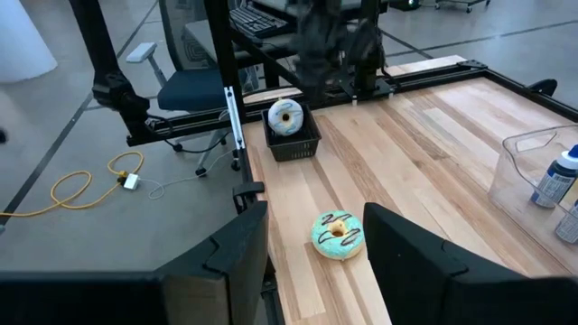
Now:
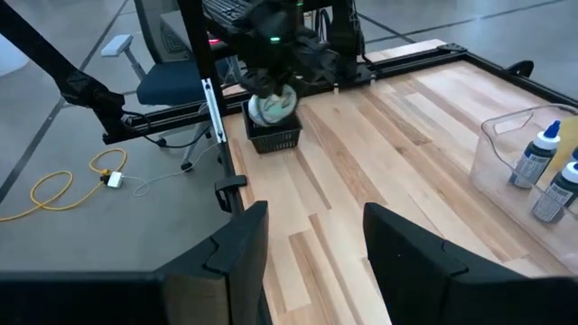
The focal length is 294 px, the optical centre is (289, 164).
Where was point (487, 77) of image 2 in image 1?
[508, 94]
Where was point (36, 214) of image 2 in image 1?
[55, 212]
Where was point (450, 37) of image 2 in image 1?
[468, 53]
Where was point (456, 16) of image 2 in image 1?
[475, 33]
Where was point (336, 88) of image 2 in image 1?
[354, 100]
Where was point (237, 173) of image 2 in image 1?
[255, 180]
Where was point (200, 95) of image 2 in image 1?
[220, 102]
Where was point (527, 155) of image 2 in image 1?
[550, 174]
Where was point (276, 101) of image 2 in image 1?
[296, 111]
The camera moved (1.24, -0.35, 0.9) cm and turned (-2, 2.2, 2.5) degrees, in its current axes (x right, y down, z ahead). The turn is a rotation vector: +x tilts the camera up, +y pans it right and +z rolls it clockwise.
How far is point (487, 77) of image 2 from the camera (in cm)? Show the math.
Same point in image 1: (508, 94)
Lens distortion: small
With the camera's turn undone = (508, 94) rotated by (2, -2.2, -2.5) degrees = (489, 76)
Disparity in x = 489 - 487 = 2 px, too small to triangulate
Depth: about 78.4 cm
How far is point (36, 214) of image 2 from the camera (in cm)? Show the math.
Same point in image 1: (55, 212)
Lens distortion: small
With the camera's turn undone = (55, 212) rotated by (2, -2.2, -2.5) degrees = (40, 214)
Disparity in x = 40 - 36 = 4 px, too small to triangulate
Depth: about 185.1 cm
